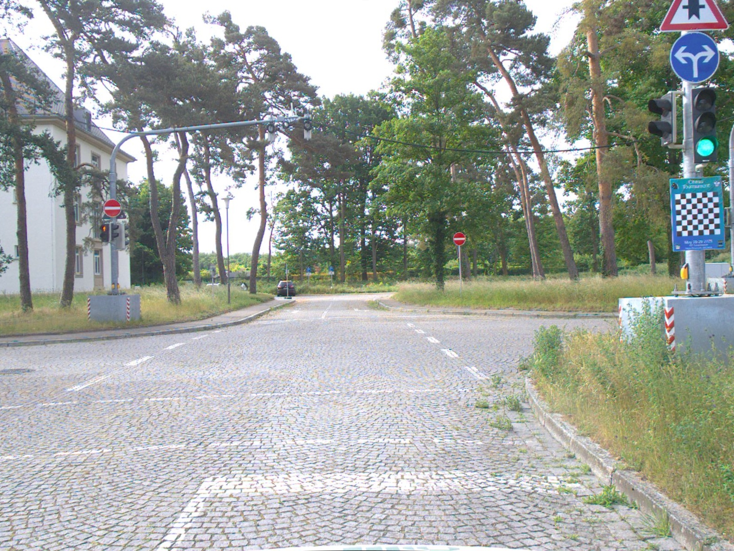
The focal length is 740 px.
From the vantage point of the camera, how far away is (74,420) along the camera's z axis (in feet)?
28.4

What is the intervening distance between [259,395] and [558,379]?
3.86m

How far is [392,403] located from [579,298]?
73.4 ft

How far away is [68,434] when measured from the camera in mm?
7848

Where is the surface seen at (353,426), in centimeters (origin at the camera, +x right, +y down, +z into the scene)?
(-13, 148, 763)

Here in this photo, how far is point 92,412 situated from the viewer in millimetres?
9152

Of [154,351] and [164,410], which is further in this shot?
[154,351]

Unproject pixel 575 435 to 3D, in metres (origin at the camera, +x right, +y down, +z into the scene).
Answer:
(1.88, 1.37, 6.72)

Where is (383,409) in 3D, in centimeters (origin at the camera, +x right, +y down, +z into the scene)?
(19, 148, 861)

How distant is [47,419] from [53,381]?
366 centimetres

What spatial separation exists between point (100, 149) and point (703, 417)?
191ft

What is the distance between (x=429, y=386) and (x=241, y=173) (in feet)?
169

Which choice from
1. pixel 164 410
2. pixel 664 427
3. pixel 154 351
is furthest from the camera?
pixel 154 351

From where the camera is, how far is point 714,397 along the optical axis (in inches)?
225

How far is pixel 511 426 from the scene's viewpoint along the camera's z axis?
7.64 metres

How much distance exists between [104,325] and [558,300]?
17.4 metres

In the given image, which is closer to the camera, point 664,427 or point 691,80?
point 664,427

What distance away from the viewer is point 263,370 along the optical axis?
12.5 m

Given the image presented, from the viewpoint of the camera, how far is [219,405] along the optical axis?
9.21m

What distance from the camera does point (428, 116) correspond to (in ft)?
131

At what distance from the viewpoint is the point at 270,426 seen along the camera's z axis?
7.77 meters

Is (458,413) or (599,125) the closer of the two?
(458,413)

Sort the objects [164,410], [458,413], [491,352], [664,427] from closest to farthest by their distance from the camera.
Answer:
[664,427] → [458,413] → [164,410] → [491,352]
